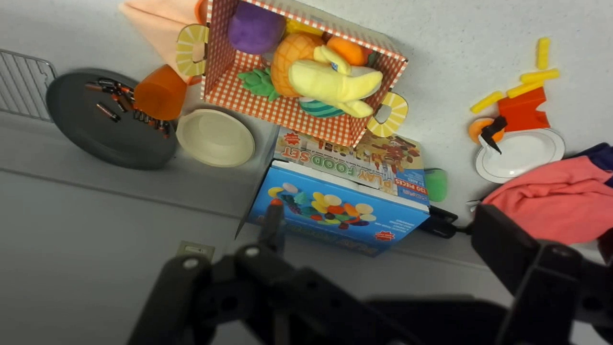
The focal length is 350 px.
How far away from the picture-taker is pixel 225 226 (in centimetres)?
77.1

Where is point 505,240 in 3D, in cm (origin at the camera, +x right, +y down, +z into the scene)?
(7.4, 2.5, 13.2)

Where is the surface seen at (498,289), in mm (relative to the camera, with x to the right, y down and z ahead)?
(444, 272, 820)

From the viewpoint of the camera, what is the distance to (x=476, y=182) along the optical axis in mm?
766

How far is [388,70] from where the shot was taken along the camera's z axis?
504mm

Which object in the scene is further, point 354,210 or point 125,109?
point 125,109

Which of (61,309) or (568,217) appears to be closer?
(61,309)

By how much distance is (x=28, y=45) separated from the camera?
626 millimetres

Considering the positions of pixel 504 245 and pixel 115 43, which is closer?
pixel 504 245

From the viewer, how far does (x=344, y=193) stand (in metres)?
0.56

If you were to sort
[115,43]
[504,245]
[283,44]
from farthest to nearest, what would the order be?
[115,43], [283,44], [504,245]

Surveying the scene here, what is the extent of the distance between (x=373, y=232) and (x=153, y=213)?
1.536 ft

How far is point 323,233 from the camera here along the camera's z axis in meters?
0.67

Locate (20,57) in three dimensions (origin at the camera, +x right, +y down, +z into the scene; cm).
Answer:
(-52.7, -21.3, 64.6)

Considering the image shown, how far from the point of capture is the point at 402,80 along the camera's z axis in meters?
0.60

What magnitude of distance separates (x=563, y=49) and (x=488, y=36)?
0.379ft

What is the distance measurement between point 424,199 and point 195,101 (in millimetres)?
460

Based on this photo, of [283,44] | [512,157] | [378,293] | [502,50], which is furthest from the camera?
[378,293]

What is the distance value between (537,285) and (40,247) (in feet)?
2.72

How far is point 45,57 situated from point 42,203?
296 mm

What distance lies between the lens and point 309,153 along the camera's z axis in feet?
1.85

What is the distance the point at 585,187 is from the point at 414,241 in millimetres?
355

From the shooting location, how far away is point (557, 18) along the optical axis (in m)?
0.50
